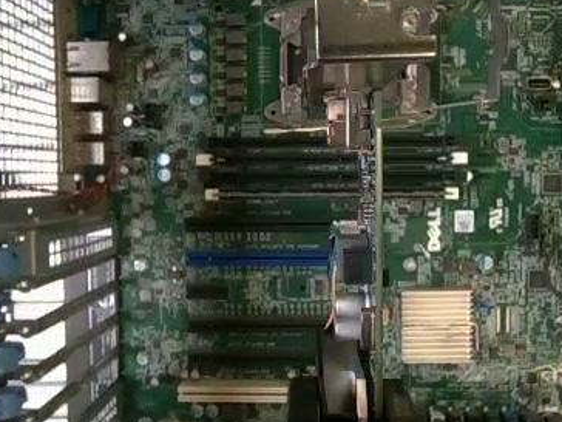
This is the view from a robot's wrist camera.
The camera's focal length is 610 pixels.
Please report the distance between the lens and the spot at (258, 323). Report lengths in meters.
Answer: 0.368 meters
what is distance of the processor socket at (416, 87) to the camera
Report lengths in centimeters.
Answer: 35.1 centimeters
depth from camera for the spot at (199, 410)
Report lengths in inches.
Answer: 14.6 inches
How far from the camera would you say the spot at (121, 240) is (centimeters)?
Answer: 37.7 centimeters
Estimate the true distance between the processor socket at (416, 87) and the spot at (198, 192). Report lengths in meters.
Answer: 0.143 meters
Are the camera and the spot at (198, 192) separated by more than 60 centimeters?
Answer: no
